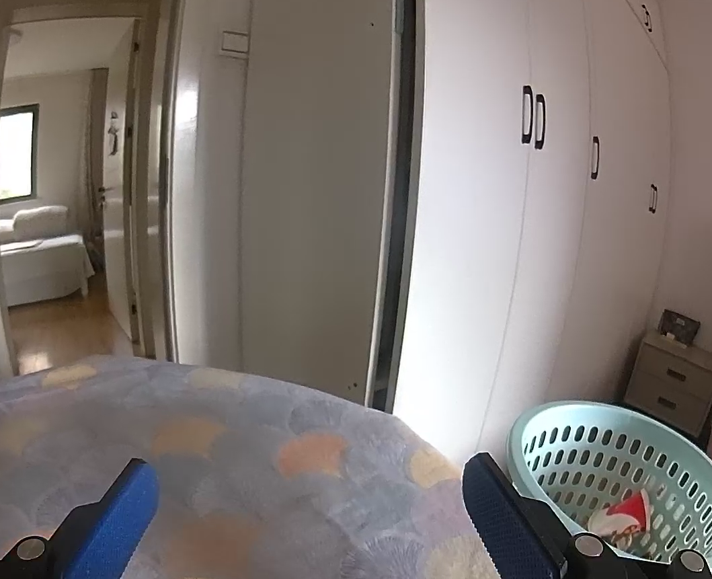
(1) Do you have the fan-patterned blanket in sight? Yes or no?
Solution: yes
(2) Work out how far the spot at pixel (158, 517) is from the camera's viewpoint.
Solution: 18.8 cm
(3) What is the distance between the camera and the spot at pixel (202, 310)?
Solution: 101.2 cm
